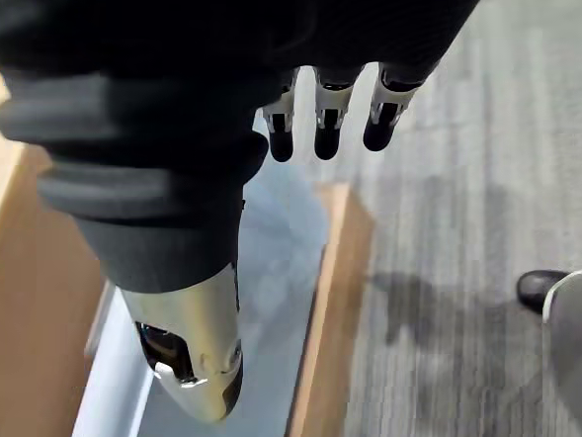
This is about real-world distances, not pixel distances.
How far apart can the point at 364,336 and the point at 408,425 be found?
150mm

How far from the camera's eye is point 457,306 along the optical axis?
519 mm

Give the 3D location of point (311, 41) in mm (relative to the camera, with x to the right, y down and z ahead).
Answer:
(4, -37, 64)

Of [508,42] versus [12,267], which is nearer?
[12,267]

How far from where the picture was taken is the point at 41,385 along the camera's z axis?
130 mm

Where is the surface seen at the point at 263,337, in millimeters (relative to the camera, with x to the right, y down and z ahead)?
(-22, 93, 235)

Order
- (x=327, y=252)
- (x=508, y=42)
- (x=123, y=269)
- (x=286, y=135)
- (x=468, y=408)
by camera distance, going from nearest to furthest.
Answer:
(x=123, y=269) < (x=286, y=135) < (x=327, y=252) < (x=468, y=408) < (x=508, y=42)

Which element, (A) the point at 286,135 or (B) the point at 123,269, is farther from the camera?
(A) the point at 286,135

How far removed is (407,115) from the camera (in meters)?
0.64

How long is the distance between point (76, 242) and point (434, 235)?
1.827 feet

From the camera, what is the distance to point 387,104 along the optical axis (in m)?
0.15

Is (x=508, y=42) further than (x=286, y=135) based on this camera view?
Yes

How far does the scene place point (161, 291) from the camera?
6.2 centimetres

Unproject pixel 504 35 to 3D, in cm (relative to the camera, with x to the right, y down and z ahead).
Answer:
(41.0, -35.3, 59.9)

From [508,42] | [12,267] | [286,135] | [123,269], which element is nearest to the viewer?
[123,269]

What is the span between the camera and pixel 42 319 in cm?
12.9

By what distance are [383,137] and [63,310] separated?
0.597 ft

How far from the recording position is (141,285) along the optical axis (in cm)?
6.1

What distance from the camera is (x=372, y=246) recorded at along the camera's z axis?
1.983ft

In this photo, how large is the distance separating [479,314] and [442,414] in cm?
17.1

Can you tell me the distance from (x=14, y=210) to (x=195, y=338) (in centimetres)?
10.8

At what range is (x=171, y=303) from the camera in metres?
0.06

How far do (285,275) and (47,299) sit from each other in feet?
0.54
